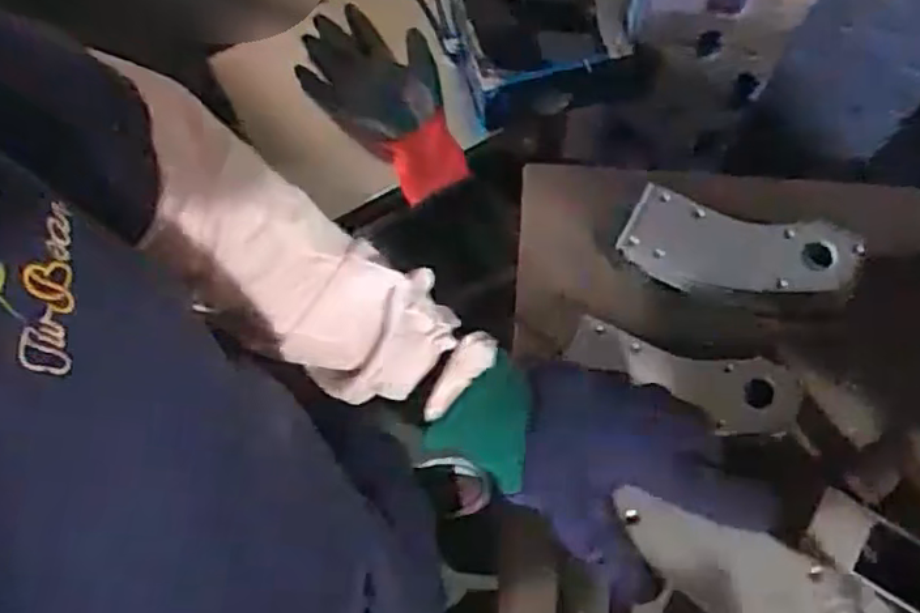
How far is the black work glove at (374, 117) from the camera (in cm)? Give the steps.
Endpoints: (318, 15), (470, 179)
Physical size ~ 22.6 cm
Size in pixels = sqrt((470 - 318)**2 + (179 - 15)**2) = 224 px
Focal length ~ 800 px
Distance = focal length * physical size / size in pixels = 800 * 22.6 / 224 = 80.7 cm
